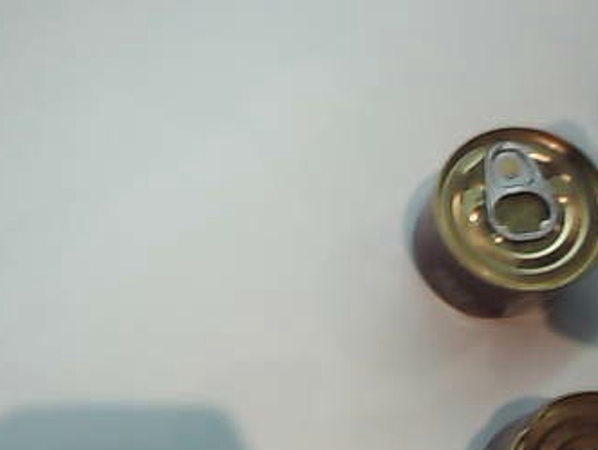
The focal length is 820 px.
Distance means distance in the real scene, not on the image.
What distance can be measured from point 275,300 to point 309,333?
0.053ft

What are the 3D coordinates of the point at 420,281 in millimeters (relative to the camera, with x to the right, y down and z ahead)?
(41, 19, 282)

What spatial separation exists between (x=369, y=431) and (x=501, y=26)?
0.161 meters

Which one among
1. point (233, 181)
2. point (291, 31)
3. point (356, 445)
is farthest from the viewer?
point (291, 31)

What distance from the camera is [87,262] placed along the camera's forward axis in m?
0.276

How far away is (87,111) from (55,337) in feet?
0.276

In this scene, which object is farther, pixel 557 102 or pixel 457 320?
pixel 557 102

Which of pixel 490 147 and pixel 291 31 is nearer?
pixel 490 147

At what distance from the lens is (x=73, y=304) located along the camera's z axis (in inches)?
10.66

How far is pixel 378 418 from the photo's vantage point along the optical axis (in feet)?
0.866

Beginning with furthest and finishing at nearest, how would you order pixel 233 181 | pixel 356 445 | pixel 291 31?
pixel 291 31
pixel 233 181
pixel 356 445

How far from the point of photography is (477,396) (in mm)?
269

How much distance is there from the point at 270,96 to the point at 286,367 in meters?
0.101

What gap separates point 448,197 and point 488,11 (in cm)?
10.2

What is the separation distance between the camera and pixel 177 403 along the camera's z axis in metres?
0.261

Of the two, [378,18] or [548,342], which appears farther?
[378,18]

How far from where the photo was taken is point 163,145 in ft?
0.965

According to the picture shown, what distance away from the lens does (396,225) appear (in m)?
0.289

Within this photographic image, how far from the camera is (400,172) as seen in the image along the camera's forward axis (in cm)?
29.6

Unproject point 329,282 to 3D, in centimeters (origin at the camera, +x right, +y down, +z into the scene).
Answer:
(1.0, 2.0, 28.0)

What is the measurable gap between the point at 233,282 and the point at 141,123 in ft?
0.225

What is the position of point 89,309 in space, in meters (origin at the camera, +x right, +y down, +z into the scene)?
(-0.070, 0.028, 0.271)

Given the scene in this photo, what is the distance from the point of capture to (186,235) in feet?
0.927
